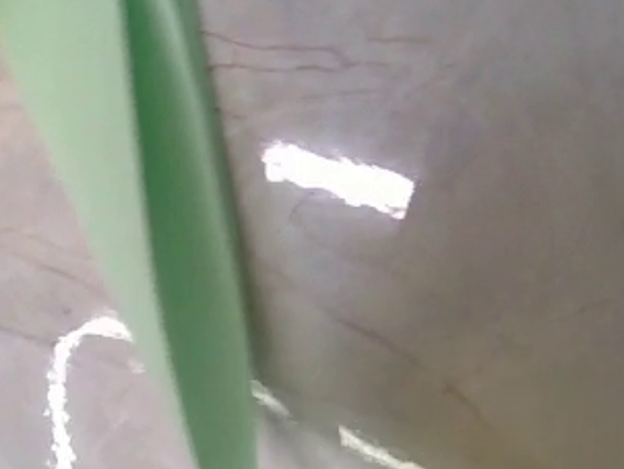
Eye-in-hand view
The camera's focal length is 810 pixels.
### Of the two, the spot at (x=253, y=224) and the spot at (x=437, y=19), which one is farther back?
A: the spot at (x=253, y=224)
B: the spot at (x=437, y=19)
A: the spot at (x=253, y=224)

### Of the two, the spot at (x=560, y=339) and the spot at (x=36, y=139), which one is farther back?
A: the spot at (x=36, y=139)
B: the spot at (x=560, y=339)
A: the spot at (x=36, y=139)

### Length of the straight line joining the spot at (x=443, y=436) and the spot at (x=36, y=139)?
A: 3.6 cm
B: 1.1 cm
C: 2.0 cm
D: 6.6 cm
D: 6.6 cm

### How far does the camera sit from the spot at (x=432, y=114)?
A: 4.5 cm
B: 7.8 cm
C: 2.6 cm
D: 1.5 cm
B: 7.8 cm

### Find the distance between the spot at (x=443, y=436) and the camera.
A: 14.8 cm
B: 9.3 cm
B: 9.3 cm

